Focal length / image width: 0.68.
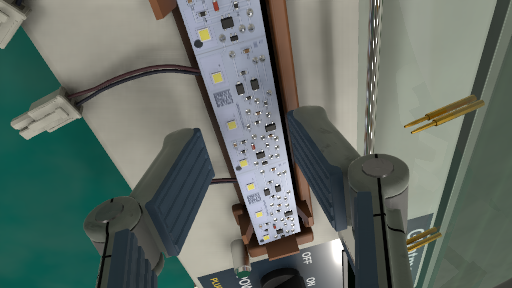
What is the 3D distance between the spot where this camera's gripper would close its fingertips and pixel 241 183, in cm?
4.1

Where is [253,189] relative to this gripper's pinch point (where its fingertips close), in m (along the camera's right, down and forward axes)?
(0.001, 0.017, 0.043)

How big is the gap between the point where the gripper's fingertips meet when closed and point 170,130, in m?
0.044

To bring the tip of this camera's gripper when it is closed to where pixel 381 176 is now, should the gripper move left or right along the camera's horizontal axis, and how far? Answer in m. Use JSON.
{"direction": "right", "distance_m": 0.033}

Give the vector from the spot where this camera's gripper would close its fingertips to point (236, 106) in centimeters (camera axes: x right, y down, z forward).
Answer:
(-0.5, -2.0, 0.9)

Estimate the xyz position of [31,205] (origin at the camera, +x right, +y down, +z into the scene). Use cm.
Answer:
(-15.3, 4.2, 24.0)

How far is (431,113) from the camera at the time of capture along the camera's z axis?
8.9cm

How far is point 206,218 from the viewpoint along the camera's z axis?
197 millimetres

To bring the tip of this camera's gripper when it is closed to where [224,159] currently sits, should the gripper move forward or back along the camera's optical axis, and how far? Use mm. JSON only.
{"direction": "forward", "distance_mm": 42}

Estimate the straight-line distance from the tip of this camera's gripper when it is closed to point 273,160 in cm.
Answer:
3.5

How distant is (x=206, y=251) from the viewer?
21.8 centimetres

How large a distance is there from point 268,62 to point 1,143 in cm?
17.3

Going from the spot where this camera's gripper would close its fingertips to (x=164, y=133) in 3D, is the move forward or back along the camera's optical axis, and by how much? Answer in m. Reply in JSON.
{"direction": "forward", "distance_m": 0.026}

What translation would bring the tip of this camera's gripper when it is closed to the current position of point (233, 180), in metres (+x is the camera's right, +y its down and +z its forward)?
(-0.008, 0.012, 0.039)

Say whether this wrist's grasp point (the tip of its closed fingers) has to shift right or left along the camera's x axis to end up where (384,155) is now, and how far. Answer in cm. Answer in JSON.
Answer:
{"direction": "right", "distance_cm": 3.6}

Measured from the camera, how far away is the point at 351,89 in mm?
156

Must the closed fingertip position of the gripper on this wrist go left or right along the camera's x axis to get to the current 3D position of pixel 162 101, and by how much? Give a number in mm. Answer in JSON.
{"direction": "left", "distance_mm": 35}

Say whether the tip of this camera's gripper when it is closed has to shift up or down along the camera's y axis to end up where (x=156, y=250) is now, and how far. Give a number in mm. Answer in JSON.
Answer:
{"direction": "down", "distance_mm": 26}

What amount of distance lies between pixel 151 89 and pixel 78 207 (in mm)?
155
